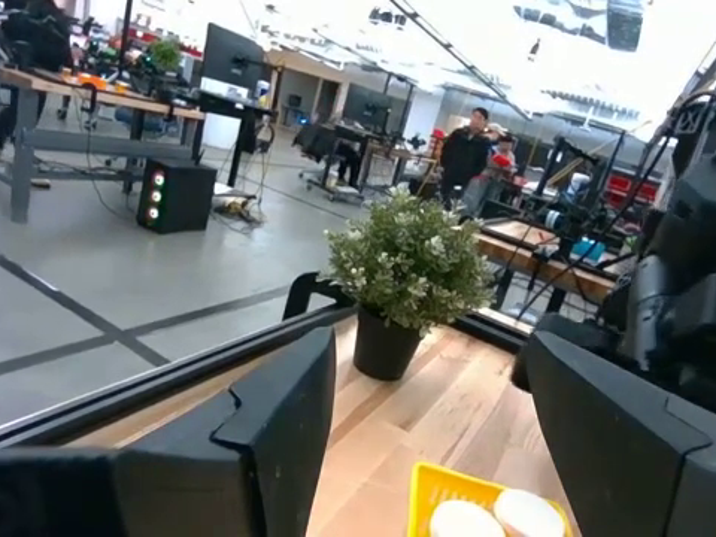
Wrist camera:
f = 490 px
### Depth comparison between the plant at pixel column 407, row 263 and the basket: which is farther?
The plant.

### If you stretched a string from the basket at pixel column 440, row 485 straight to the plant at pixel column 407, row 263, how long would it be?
Approximately 23.0 centimetres.

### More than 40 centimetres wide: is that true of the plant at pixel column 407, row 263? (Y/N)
N.

